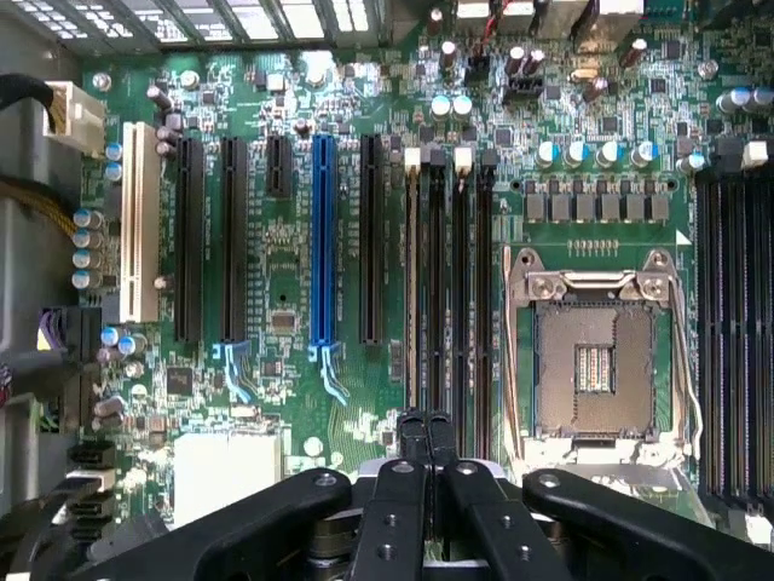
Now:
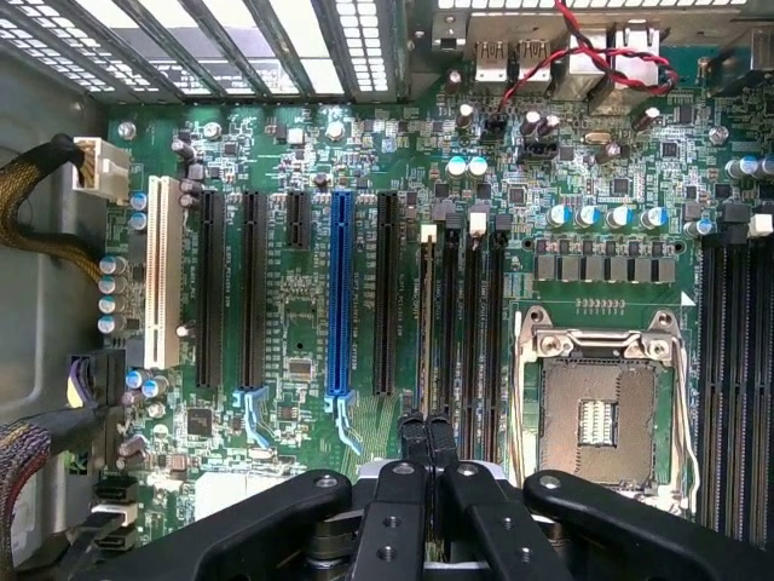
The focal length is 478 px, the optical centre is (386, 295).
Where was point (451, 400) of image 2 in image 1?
[441, 348]
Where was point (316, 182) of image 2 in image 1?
[297, 128]
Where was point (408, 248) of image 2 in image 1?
[393, 194]
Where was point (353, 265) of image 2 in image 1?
[337, 211]
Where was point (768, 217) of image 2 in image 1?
[763, 144]
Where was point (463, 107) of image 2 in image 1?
[446, 44]
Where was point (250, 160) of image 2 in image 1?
[230, 109]
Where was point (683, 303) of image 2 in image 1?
[679, 242]
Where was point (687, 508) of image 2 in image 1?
[691, 455]
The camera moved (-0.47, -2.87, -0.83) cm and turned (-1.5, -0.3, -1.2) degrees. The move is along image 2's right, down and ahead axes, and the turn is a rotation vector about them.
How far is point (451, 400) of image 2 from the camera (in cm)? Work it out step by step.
Same point in image 1: (441, 348)
Lens distortion: small
Without the rotation = (441, 348) rotated by (1.5, 0.3, 1.2) degrees = (442, 337)
Parallax in y = 337 − 400 = -63 px
Pixels from centre = 337 − 295 = 42 px
Depth = (focal length × move down − pixels from centre × move ahead) / parallax = (478 × (-2.87) − 42 × (-0.83)) / (-63) = (-1371.86 − (-34.86)) / (-63) = -1337 / (-63) = 21.2 cm
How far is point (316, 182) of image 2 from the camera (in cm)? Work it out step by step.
Same point in image 1: (297, 128)
Lens distortion: small
Without the rotation = (297, 128) rotated by (1.5, 0.3, 1.2) degrees = (302, 112)
Parallax in y = 112 − 182 = -70 px
Pixels from centre = 112 − 295 = -183 px
Depth = (focal length × move down − pixels from centre × move ahead) / parallax = (478 × (-2.87) − (-183) × (-0.83)) / (-70) = (-1371.86 − 151.89) / (-70) = -1523.75 / (-70) = 21.8 cm
